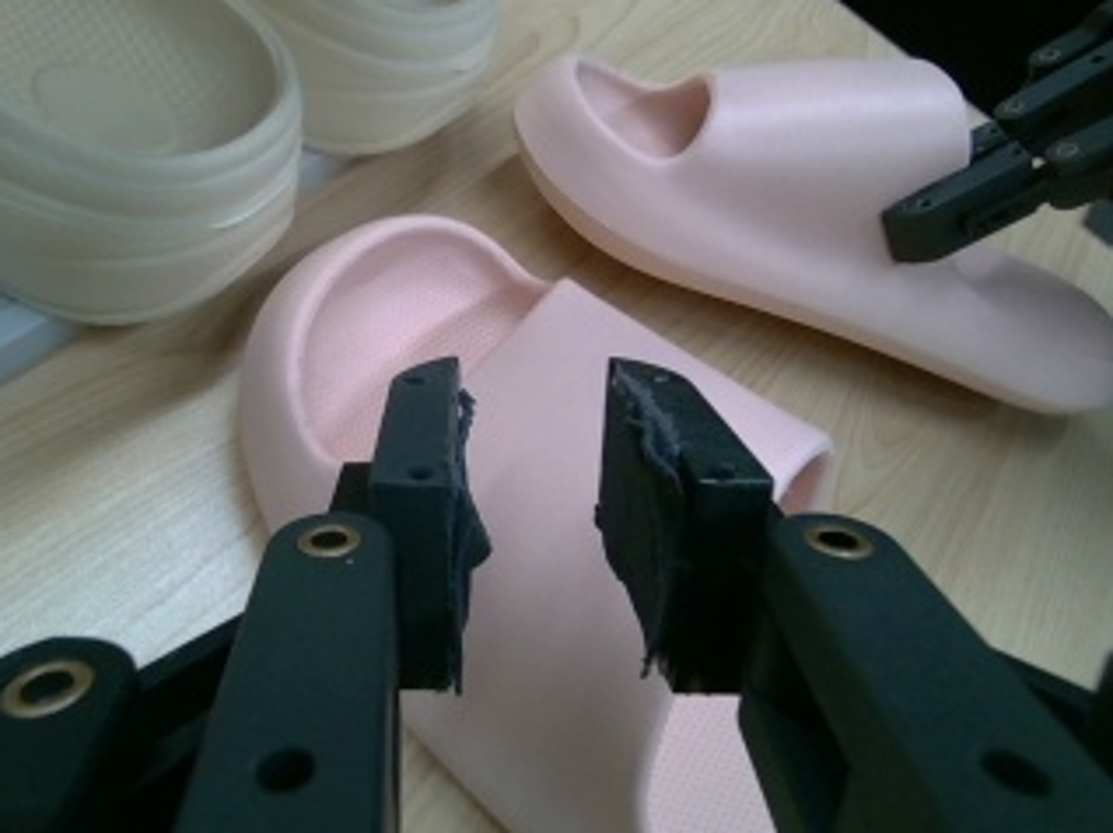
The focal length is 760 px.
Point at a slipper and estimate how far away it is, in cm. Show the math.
Location: (722, 176)
Opposite edges: (794, 318), (886, 61)
Span in pixels = √((886 - 794)² + (318 - 61)²) = 273 px
True span ≈ 8.7 cm
Depth = focal length × true span / span in pixels = 760 × 8.7 / 273 = 24.2 cm
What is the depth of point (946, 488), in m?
0.285
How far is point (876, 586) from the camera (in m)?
0.066
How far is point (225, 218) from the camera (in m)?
0.178
